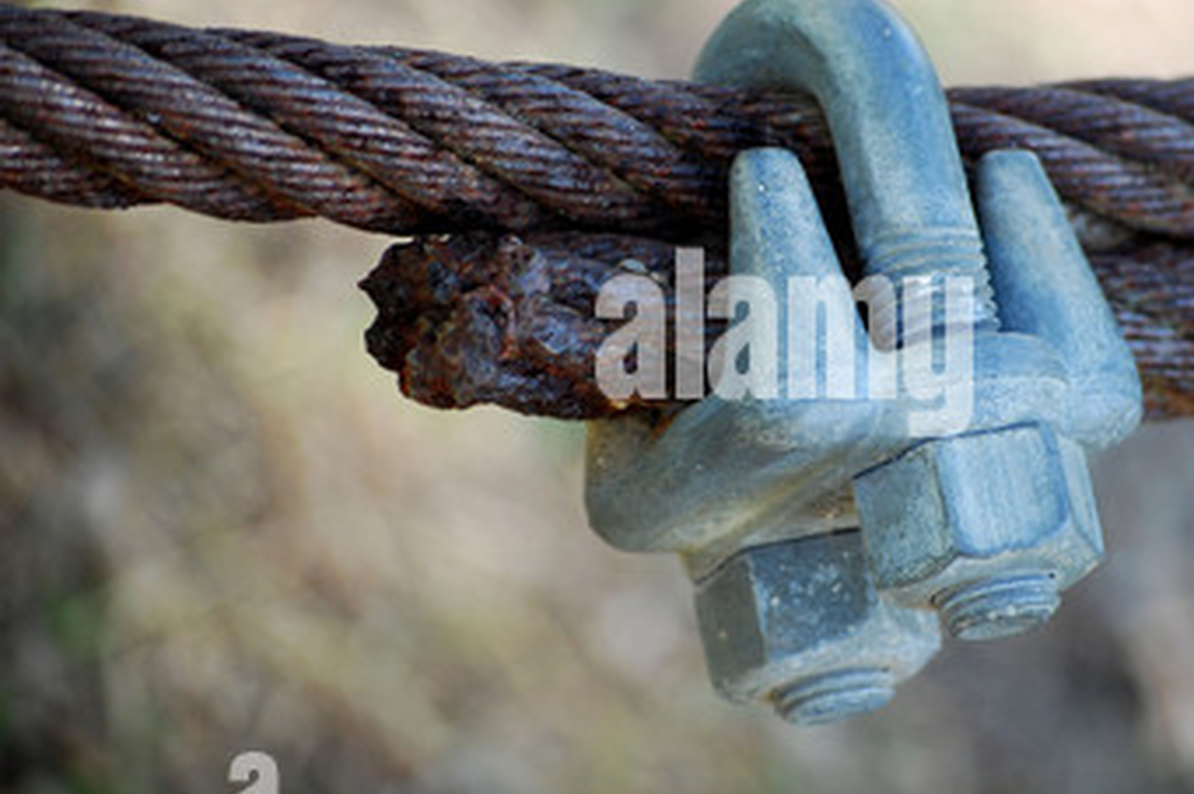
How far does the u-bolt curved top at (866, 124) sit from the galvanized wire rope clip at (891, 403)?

1.4 inches

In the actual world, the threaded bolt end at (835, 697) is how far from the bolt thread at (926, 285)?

2.0 inches

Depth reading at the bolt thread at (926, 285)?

9.7 inches

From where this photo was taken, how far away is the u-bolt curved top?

10.1 inches

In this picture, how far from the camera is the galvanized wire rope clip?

9.3 inches

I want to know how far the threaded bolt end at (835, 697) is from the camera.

10.4 inches

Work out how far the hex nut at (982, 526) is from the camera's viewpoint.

9.4 inches

